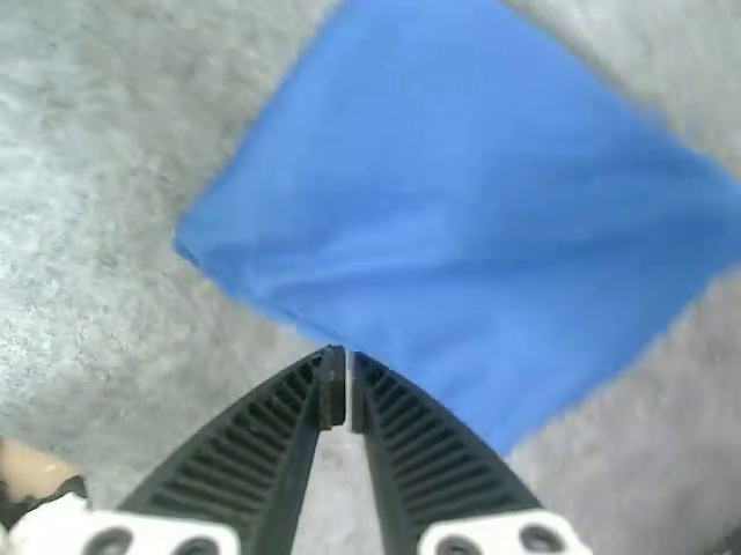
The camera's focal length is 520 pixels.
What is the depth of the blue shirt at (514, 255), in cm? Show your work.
Actual size ≈ 18.6 cm
Edges: (280, 87), (642, 348)
Size in pixels = √((642 - 280)² + (348 - 87)²) = 446 px
Distance = focal length × actual size / size in pixels = 520 × 18.6 / 446 = 21.7 cm
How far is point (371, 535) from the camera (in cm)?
25.9
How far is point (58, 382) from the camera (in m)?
0.238
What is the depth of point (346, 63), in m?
0.198
